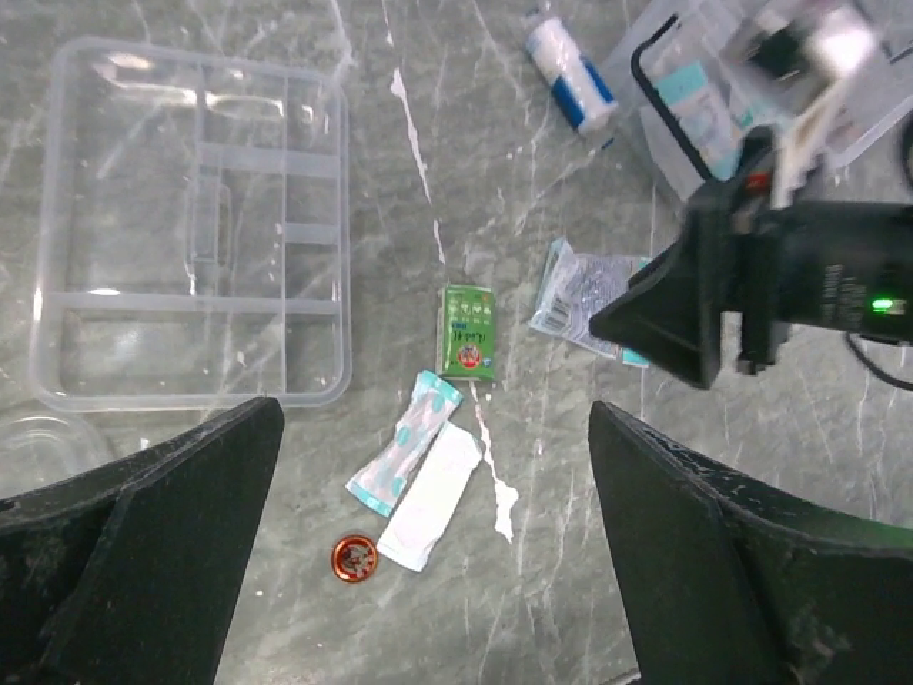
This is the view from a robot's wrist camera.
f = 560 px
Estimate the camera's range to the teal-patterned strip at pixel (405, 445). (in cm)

33.4

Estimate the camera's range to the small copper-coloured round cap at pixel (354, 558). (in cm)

31.6

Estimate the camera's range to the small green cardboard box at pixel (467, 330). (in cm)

34.6

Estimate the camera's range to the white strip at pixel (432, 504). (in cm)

33.3

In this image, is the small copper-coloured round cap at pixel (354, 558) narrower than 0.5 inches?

no

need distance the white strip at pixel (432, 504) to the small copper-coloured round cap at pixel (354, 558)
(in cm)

5.4

